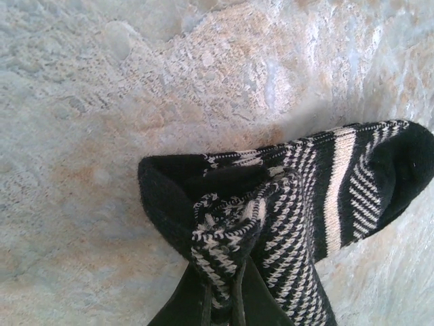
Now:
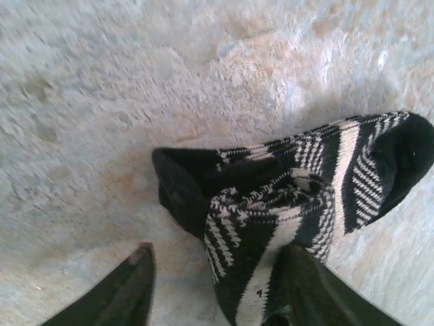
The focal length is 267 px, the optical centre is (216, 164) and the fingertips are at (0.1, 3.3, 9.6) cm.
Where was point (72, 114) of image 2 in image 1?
[11, 99]
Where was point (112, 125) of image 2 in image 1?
[61, 111]
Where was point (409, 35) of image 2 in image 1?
[407, 8]
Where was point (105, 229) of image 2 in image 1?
[63, 230]
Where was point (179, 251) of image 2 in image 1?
[153, 252]
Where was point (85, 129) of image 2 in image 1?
[28, 116]
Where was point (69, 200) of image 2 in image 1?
[16, 198]
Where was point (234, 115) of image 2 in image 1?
[207, 99]
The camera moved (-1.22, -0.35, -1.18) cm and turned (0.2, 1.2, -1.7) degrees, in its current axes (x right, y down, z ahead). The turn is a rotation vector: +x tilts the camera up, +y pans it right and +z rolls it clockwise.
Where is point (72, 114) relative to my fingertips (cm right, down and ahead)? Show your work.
Match in image 1: (11, 99)
Lens distortion: small
Corrected for the turn = (11, 99) rotated by (-0.2, -1.2, 1.7) degrees = (4, 93)
Disparity in x = 4 - 72 = -68 px
Pixels from centre = 4 - 216 = -212 px
Depth = (focal length · move right - pixels from centre · move ahead) / disparity = (267 · (-1.22) - (-212) · (-1.18)) / (-68) = (-325.74 - 250.16) / (-68) = -575.9 / (-68) = 8.5 cm
Right of the camera = (x - centre x) · depth / focal length = (72 - 216) · 8.5 / 267 = -4.6 cm
Down from the camera = (y - centre y) · depth / focal length = (114 - 164) · 8.5 / 267 = -1.6 cm
Offset = (right, down, depth) - fingertips = (-4.6, -1.6, 8.5) - (0.1, 3.3, 9.6) = (-4.7, -4.9, -1.1) cm
If I closed now, would that point be between the fingertips? no
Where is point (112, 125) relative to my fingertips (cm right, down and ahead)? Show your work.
Match in image 1: (61, 111)
Lens distortion: small
Corrected for the turn = (61, 111) rotated by (-0.2, -1.2, 1.7) degrees = (55, 107)
Disparity in x = 55 - 112 = -57 px
Pixels from centre = 55 - 216 = -161 px
Depth = (focal length · move right - pixels from centre · move ahead) / disparity = (267 · (-1.22) - (-161) · (-1.18)) / (-57) = (-325.74 - 189.98) / (-57) = -515.72 / (-57) = 9.0 cm
Right of the camera = (x - centre x) · depth / focal length = (112 - 216) · 9.0 / 267 = -3.5 cm
Down from the camera = (y - centre y) · depth / focal length = (125 - 164) · 9.0 / 267 = -1.3 cm
Offset = (right, down, depth) - fingertips = (-3.5, -1.3, 9.0) - (0.1, 3.3, 9.6) = (-3.6, -4.6, -0.6) cm
If I closed now, would that point be between the fingertips? no
